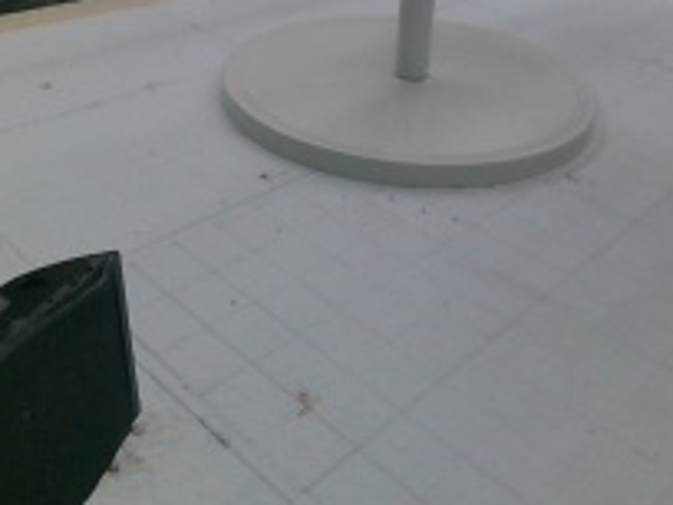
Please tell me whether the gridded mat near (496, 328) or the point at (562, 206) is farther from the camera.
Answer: The point at (562, 206)
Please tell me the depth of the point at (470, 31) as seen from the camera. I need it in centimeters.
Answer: 47cm
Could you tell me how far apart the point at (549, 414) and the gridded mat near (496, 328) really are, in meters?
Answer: 0.04m
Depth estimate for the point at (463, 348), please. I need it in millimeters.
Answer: 242mm
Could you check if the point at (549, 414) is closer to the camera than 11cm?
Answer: No
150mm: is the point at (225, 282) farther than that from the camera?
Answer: Yes
